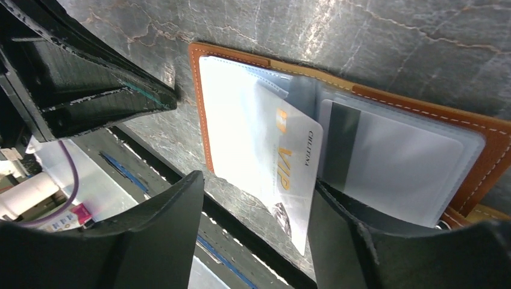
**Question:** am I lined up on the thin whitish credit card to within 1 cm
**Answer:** no

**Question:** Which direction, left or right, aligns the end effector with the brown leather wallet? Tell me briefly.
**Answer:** Pretty sure it's right.

